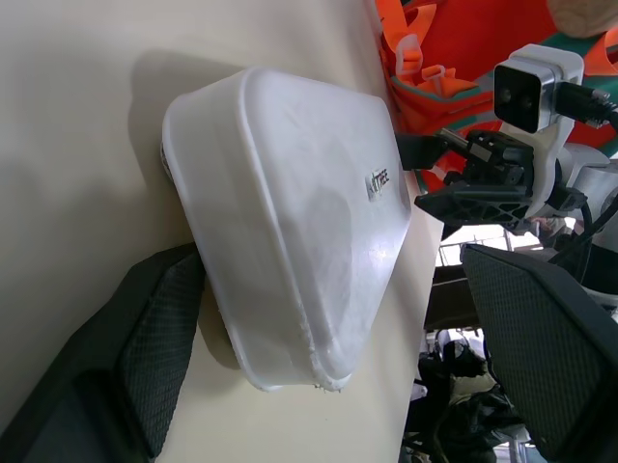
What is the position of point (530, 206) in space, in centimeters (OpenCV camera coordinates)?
(14.7, -1.7, 25.1)

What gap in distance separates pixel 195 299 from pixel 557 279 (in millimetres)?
73

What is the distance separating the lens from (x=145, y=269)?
2.84 inches

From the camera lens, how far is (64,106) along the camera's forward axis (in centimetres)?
7.6

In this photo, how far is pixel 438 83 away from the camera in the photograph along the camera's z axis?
15.15 inches

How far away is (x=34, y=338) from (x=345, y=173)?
89mm

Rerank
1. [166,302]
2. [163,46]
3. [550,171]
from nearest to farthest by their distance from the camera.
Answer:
1. [166,302]
2. [163,46]
3. [550,171]

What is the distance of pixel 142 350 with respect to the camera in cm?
6.2

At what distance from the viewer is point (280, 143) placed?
3.19 inches

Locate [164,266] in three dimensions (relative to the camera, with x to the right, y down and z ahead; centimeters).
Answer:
(-2.8, 0.6, 7.2)

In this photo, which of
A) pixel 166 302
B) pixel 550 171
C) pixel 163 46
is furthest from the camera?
pixel 550 171

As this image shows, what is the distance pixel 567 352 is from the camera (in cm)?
6.3

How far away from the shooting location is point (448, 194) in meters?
0.223

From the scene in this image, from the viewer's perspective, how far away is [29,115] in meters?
0.070

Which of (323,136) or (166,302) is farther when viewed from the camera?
(323,136)

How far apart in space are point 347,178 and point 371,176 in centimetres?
3.4

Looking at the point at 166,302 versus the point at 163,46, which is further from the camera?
the point at 163,46

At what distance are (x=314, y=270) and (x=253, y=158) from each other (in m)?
0.027

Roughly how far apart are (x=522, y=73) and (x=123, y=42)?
0.218 m

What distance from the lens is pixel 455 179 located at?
29.3 cm

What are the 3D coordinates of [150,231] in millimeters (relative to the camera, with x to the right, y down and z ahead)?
(-38, 0, 90)

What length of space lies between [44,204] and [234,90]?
0.042 meters
